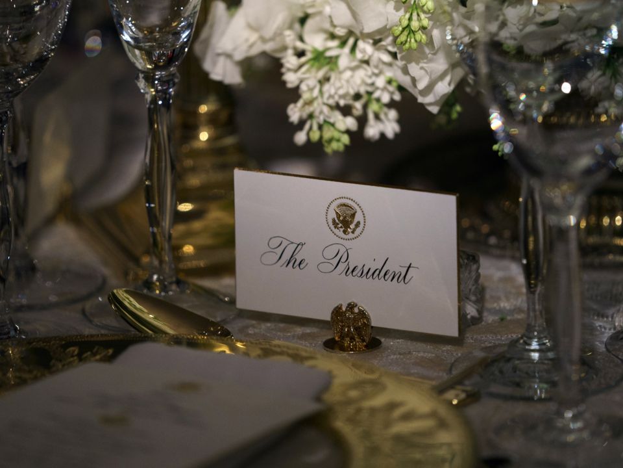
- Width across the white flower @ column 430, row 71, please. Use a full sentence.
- The breadth of the white flower @ column 430, row 71 is about 3.2 cm.
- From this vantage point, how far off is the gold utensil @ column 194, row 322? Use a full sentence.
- The gold utensil @ column 194, row 322 appears at a camera distance of 56.9 cm.
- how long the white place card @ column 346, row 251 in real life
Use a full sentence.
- The length of the white place card @ column 346, row 251 is about 9.2 cm.
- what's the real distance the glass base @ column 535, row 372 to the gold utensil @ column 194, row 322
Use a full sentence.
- A string stretched from the glass base @ column 535, row 372 to the gold utensil @ column 194, row 322 would measure 13.6 cm.
